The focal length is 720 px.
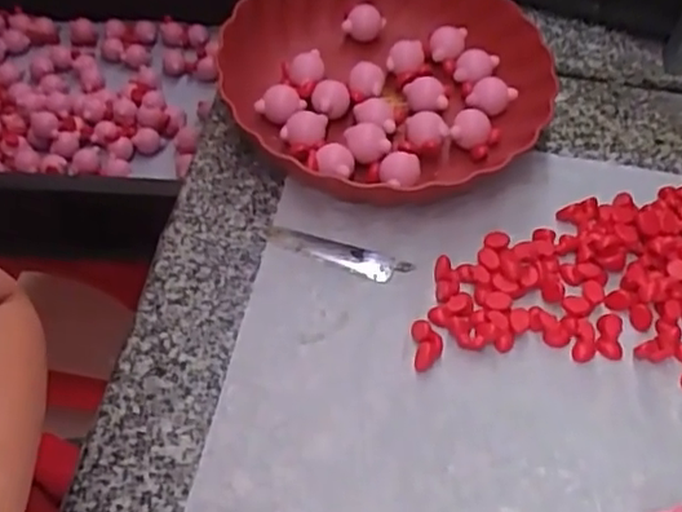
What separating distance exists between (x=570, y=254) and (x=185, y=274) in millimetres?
259

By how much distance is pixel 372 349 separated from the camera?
44.3cm

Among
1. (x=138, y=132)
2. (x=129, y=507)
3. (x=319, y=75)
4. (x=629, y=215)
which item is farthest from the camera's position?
(x=138, y=132)

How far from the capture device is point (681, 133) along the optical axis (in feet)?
1.891

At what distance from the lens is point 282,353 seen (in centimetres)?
43.9

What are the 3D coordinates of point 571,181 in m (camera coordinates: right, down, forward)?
(0.170, -0.055, 0.532)

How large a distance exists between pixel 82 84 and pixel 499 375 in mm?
674

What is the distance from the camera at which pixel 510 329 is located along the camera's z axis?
1.476ft

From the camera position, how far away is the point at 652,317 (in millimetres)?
464

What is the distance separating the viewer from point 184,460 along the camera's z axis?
39.9cm

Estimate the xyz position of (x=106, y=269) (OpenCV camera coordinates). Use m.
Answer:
(-0.268, 0.015, 0.828)

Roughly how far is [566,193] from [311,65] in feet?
0.709

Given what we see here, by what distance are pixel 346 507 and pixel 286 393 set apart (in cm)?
7.5

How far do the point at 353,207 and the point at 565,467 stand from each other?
220 millimetres

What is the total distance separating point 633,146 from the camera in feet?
1.854

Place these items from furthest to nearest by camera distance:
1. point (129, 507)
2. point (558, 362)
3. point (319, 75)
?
point (319, 75) → point (558, 362) → point (129, 507)

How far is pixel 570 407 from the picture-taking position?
42.7 cm

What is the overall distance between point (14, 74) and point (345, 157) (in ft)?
1.927

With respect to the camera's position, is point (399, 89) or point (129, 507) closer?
point (129, 507)

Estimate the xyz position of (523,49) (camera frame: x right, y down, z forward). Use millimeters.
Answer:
(145, -163, 572)

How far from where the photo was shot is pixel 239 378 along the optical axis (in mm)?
429

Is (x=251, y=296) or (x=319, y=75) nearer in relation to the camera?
(x=251, y=296)
